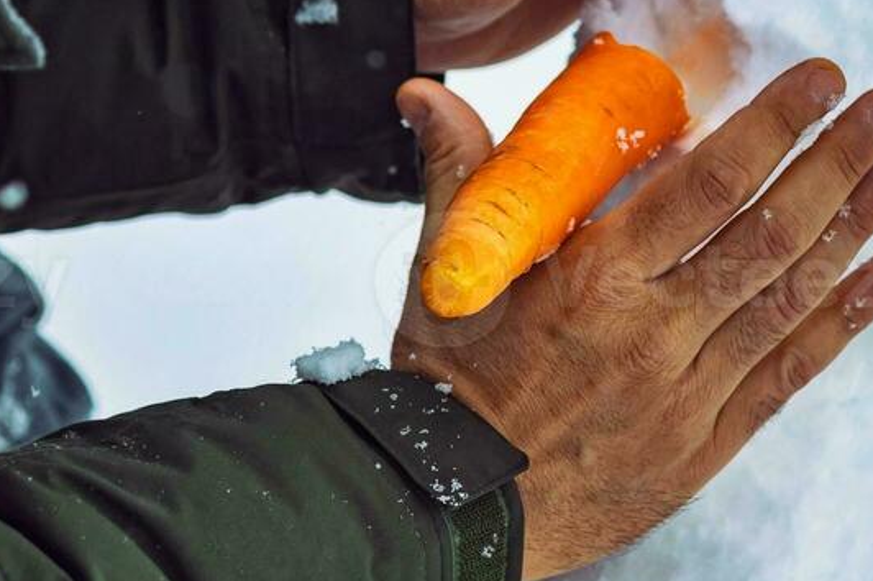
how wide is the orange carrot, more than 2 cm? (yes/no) yes
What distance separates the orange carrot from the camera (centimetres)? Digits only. 105.1
